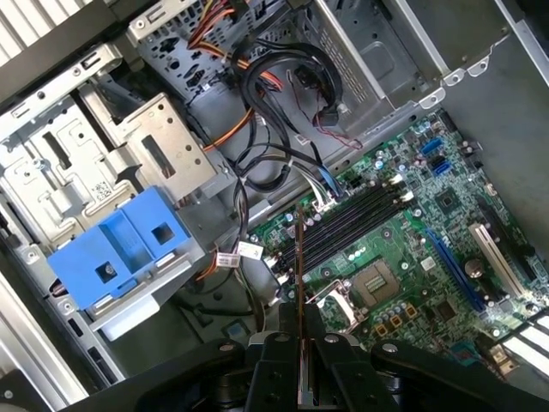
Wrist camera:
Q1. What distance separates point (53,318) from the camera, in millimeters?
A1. 211 millimetres

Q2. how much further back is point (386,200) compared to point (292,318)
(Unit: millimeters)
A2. 210 millimetres

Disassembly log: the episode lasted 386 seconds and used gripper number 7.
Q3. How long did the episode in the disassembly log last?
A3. 386 seconds

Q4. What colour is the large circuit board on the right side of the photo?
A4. green

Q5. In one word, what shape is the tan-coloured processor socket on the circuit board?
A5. square

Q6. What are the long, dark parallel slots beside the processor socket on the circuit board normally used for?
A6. holding memory (RAM) modules

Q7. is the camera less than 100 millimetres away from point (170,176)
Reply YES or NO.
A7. NO

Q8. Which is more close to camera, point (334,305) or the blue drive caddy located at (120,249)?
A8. the blue drive caddy located at (120,249)

